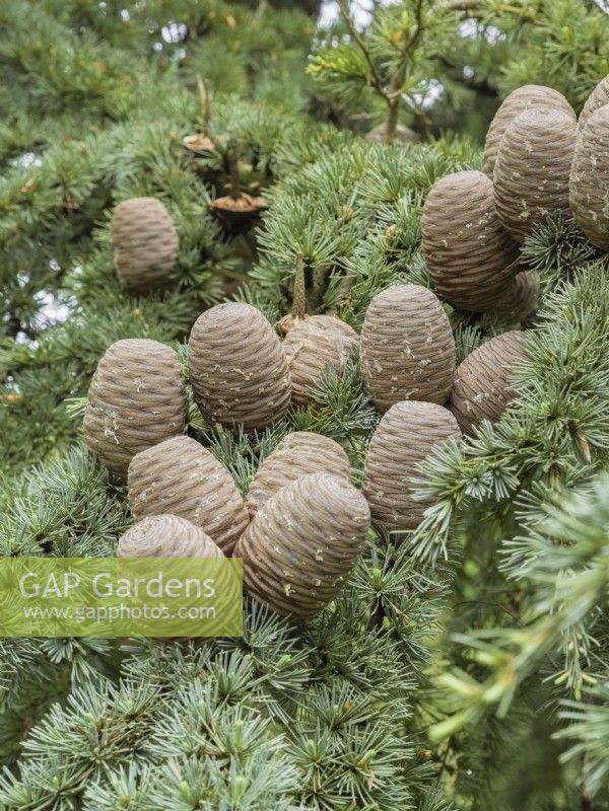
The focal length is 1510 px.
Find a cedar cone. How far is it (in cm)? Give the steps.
Location: (134, 401)
Opposite edges: (109, 467), (156, 341)
Size in the image = √((156 - 109)² + (467 - 341)²) = 134 px
Real size ≈ 8.2 cm
Depth = focal length × real size / size in the image = 1510 × 8.2 / 134 = 92.4 cm
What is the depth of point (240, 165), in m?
1.256
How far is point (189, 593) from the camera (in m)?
0.808
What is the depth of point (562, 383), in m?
0.859
